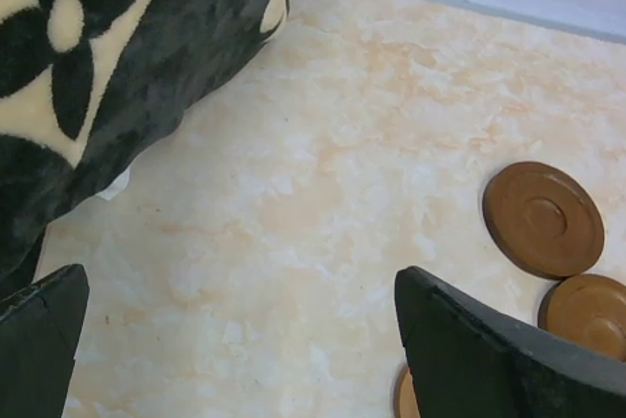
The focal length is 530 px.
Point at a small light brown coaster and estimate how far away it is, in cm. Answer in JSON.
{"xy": [402, 388], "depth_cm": 38.0}
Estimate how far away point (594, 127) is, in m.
0.530
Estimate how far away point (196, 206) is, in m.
0.420
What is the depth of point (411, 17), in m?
0.553
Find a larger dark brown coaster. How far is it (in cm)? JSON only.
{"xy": [545, 223], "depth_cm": 46.3}
